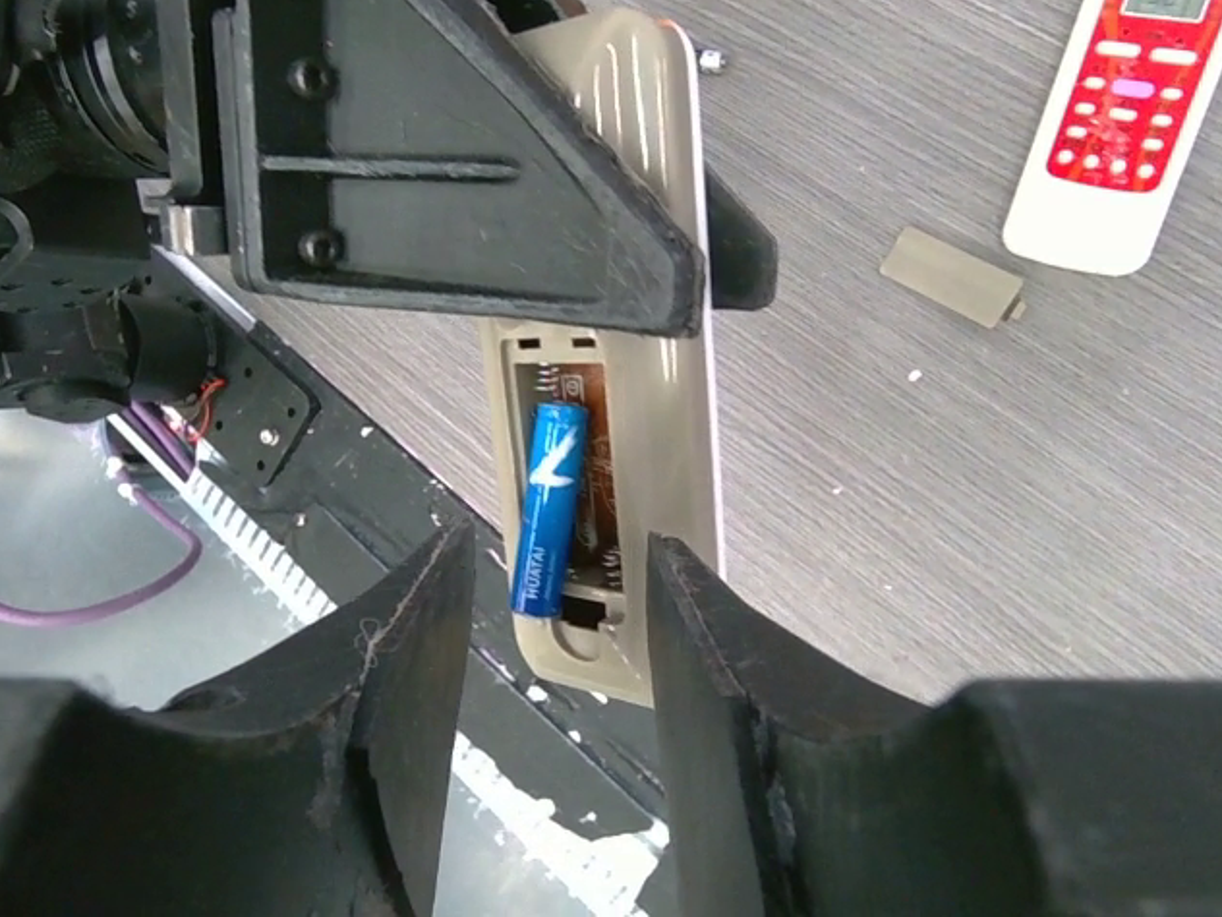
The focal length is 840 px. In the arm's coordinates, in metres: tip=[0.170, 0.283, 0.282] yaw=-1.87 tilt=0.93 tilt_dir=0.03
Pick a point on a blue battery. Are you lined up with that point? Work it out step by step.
Blue battery: at (559, 418)
Spot straight below the gripper: (596, 538)
Offset right in the image ≈ -0.004 m
Offset up in the image ≈ 0.024 m
Image right, in the arm's axes = (cos(yaw), sin(yaw)) = (cos(-1.87), sin(-1.87)) = (-0.295, -0.956)
Image up, in the arm's axes = (-sin(yaw), cos(yaw)) = (0.956, -0.295)
Move = offset right × image right + offset up × image up = -0.004 × (-0.295, -0.956) + 0.024 × (0.956, -0.295) = (0.024, -0.003) m
Goal = tip + move = (0.170, 0.283) + (0.024, -0.003) = (0.194, 0.280) m
Length of the move = √(0.024² + (-0.003)²) = 0.024 m
Lined up (within 0.02 m)? 0.024 ≥ 0.02, so no
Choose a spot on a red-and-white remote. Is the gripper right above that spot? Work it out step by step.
Red-and-white remote: at (1151, 37)
Spot straight below the gripper: (596, 538)
Offset right in the image ≈ 0.139 m
Offset up in the image ≈ 0.176 m
Image right, in the arm's axes = (cos(yaw), sin(yaw)) = (cos(-1.87), sin(-1.87)) = (-0.295, -0.956)
Image up, in the arm's axes = (-sin(yaw), cos(yaw)) = (0.956, -0.295)
Move = offset right × image right + offset up × image up = 0.139 × (-0.295, -0.956) + 0.176 × (0.956, -0.295) = (0.127, -0.185) m
Goal = tip + move = (0.170, 0.283) + (0.127, -0.185) = (0.297, 0.098) m
Length of the move = √(0.127² + (-0.185)²) = 0.224 m
Lined up (within 0.02 m)? 0.224 ≥ 0.02, so no
